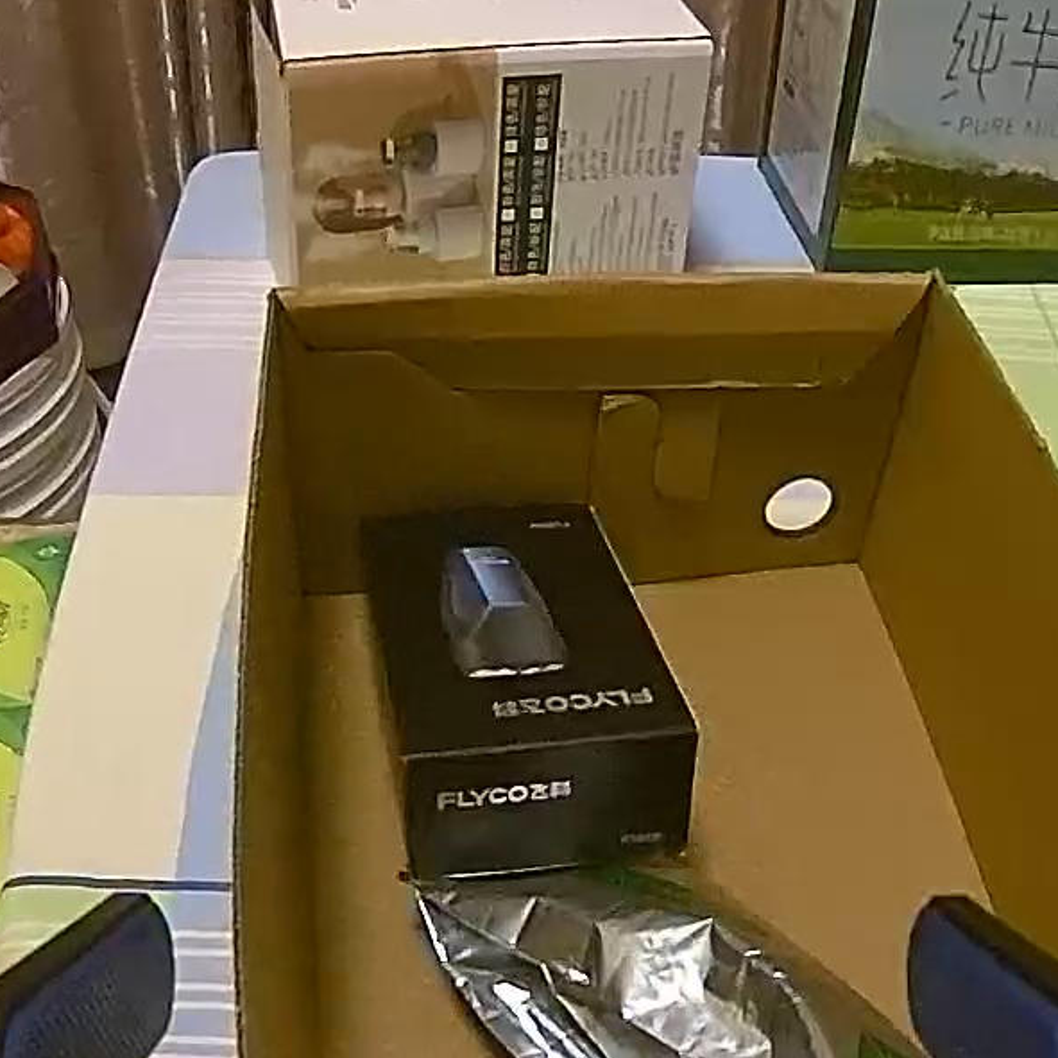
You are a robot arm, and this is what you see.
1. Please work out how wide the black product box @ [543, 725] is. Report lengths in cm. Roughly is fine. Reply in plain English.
The width of the black product box @ [543, 725] is 8 cm.
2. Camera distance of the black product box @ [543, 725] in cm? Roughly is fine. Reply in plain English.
The depth at the black product box @ [543, 725] is 35 cm.
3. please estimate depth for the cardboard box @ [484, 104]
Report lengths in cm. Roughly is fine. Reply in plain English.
Along the camera's viewing axis, the cardboard box @ [484, 104] is 53 cm out.
